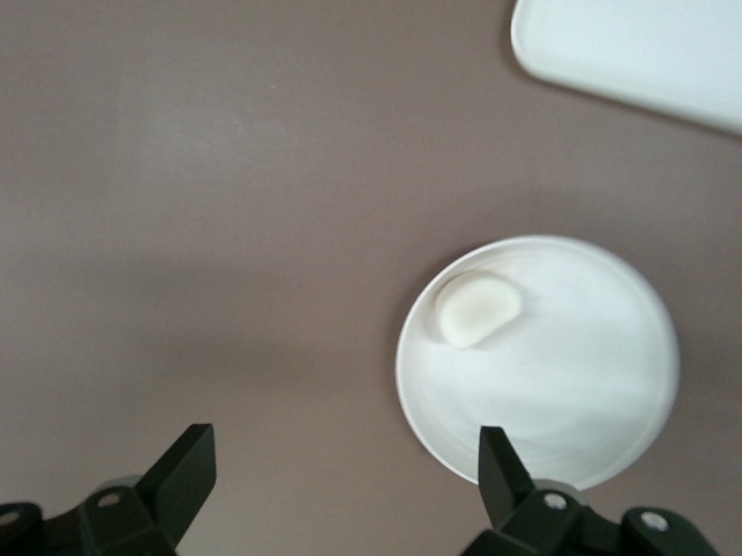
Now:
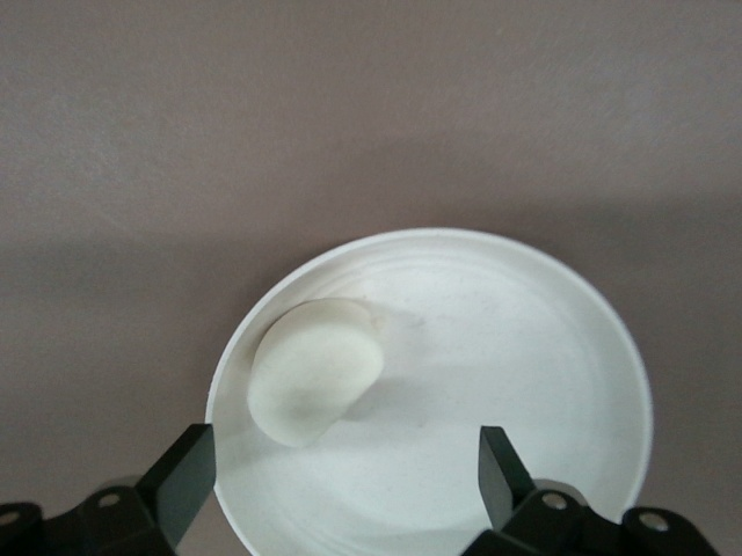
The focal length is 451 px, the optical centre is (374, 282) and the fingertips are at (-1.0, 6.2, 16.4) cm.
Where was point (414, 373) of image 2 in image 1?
[529, 327]
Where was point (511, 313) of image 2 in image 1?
[596, 302]
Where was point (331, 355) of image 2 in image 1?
[493, 295]
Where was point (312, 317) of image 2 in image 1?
[482, 275]
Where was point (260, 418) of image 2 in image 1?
[444, 322]
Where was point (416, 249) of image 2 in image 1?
[546, 251]
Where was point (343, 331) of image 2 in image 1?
[501, 285]
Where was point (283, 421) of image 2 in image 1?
[457, 328]
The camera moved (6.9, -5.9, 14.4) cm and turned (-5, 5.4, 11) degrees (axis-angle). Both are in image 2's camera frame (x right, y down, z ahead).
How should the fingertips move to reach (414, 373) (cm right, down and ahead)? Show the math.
Same point in image 1: (529, 327)
Lens distortion: small
Without the rotation = (529, 327) rotated by (5, -5.4, -11) degrees = (485, 262)
Parallax in y = 262 − 373 = -111 px
Pixels from centre = 262 − 282 = -20 px
Depth = (focal length × move down − pixels from centre × move ahead) ÷ parallax = (451 × (-5.9) − (-20) × 14.4) ÷ (-111) = (-2660.9 − (-288)) ÷ (-111) = -2372.9 ÷ (-111) = 21.4 cm
Right of the camera = (x − centre x) × depth ÷ focal length = (414 − 374) × 21.4 ÷ 451 = 1.9 cm
Down from the camera = (y − centre y) × depth ÷ focal length = (373 − 282) × 21.4 ÷ 451 = 4.3 cm
From the fingertips = (right, down, depth) − fingertips = (1.9, 4.3, 21.4) − (-1.0, 6.2, 16.4) = (2.9, -1.9, 5.0) cm
If I closed now, would that point be between the fingertips? no
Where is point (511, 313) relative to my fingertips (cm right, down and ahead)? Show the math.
Same point in image 1: (596, 302)
Lens distortion: small
Without the rotation = (596, 302) rotated by (5, -5.4, -11) degrees = (542, 226)
Parallax in y = 226 − 313 = -87 px
Pixels from centre = 226 − 282 = -56 px
Depth = (focal length × move down − pixels from centre × move ahead) ÷ parallax = (451 × (-5.9) − (-56) × 14.4) ÷ (-87) = (-2660.9 − (-806.4)) ÷ (-87) = -1854.5 ÷ (-87) = 21.3 cm
Right of the camera = (x − centre x) × depth ÷ focal length = (511 − 374) × 21.3 ÷ 451 = 6.5 cm
Down from the camera = (y − centre y) × depth ÷ focal length = (313 − 282) × 21.3 ÷ 451 = 1.5 cm
From the fingertips = (right, down, depth) − fingertips = (6.5, 1.5, 21.3) − (-1.0, 6.2, 16.4) = (7.5, -4.7, 4.9) cm
If I closed now, would that point be between the fingertips? no
